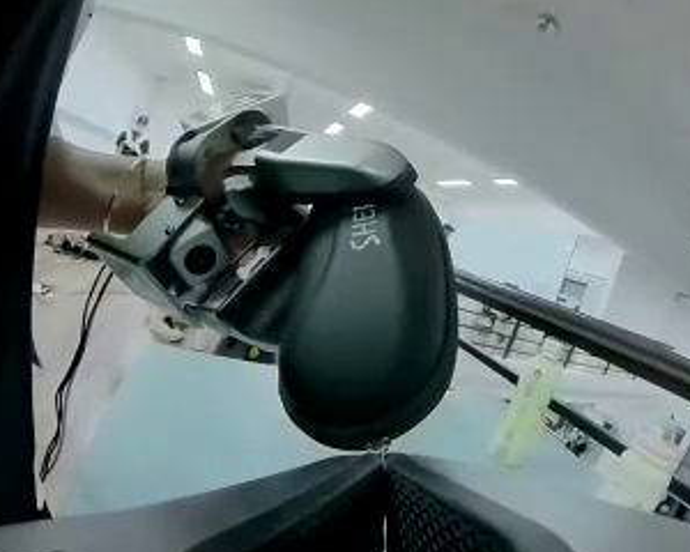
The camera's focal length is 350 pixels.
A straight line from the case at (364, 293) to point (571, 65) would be fourteen feet long.
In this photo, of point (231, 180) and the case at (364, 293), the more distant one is point (231, 180).
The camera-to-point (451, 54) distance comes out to ten feet.
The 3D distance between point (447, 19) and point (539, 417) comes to twelve feet.
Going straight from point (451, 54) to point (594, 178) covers eight feet.
